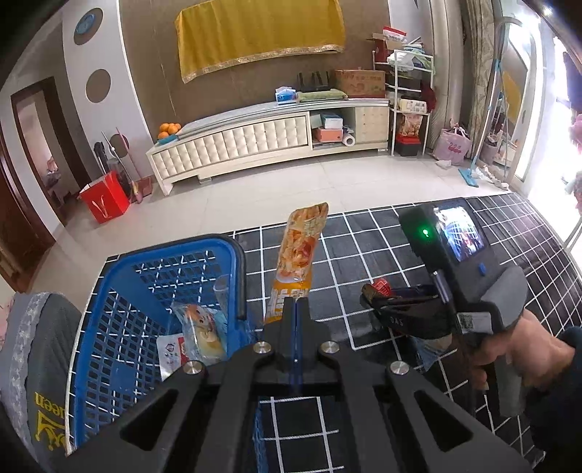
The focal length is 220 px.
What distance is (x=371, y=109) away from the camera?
1.248 metres

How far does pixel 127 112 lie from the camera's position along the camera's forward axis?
1189 mm

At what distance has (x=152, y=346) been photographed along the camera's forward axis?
0.768ft

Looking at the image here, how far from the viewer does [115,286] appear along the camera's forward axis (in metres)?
0.191

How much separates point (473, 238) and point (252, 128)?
1403 millimetres

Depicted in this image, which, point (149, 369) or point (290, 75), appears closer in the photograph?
point (149, 369)

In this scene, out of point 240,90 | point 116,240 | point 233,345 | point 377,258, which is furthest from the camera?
point 240,90

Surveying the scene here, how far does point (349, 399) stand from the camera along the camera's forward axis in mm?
52

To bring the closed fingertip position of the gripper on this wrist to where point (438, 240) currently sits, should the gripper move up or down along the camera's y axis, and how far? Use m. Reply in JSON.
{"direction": "up", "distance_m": 0.037}

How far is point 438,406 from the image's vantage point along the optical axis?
43 millimetres

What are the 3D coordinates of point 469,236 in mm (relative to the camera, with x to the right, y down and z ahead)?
(135, -6, 133)

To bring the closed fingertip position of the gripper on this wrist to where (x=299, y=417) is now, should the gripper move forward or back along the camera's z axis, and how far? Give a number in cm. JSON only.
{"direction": "forward", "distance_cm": 5.5}

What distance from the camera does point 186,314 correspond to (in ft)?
0.683

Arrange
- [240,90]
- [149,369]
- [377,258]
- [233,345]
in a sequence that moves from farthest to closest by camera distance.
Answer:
1. [240,90]
2. [377,258]
3. [149,369]
4. [233,345]

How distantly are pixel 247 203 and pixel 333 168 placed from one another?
605 mm

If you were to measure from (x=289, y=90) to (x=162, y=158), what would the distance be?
0.976 m

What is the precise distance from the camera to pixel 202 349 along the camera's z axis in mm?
195

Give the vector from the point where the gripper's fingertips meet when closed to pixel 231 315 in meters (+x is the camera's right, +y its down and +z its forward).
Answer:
(-0.043, 0.015, 0.016)

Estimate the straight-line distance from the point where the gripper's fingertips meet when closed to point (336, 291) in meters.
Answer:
0.175

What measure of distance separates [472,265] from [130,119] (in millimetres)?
2117

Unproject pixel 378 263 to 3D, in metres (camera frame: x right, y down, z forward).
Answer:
(0.125, 0.030, 0.314)

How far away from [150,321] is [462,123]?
2.191 metres

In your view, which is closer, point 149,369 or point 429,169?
point 149,369

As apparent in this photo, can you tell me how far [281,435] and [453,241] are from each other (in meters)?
0.244

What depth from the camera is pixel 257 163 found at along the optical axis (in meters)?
1.437

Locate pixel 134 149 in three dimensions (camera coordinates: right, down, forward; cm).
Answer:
(-138.0, -81.3, 142.8)

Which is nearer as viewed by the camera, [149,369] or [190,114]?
[149,369]
